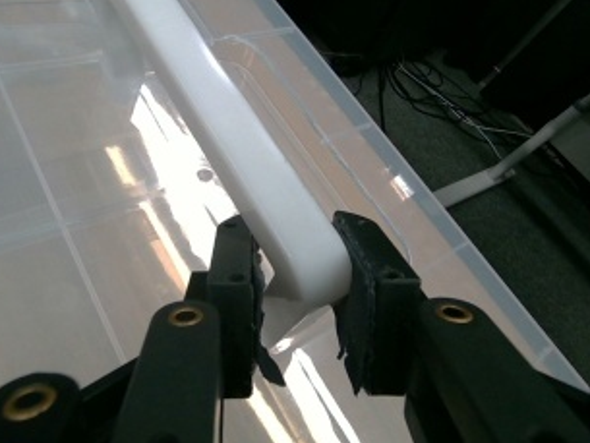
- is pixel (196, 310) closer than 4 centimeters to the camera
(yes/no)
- no
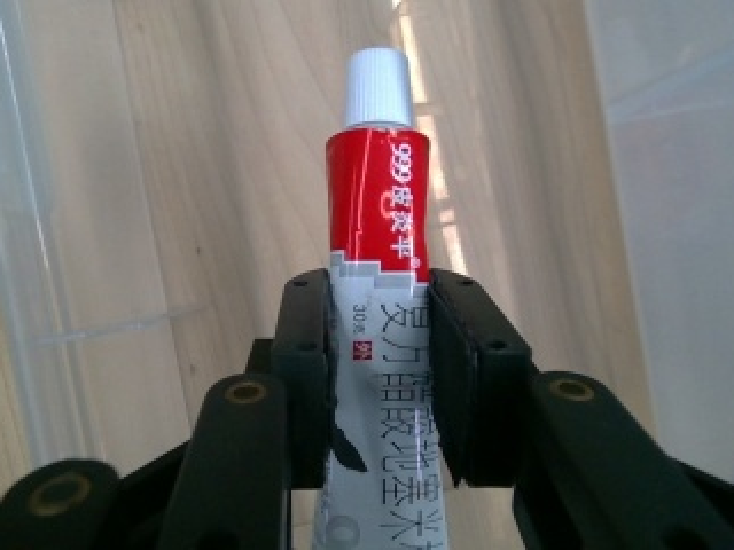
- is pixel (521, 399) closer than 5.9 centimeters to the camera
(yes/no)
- no
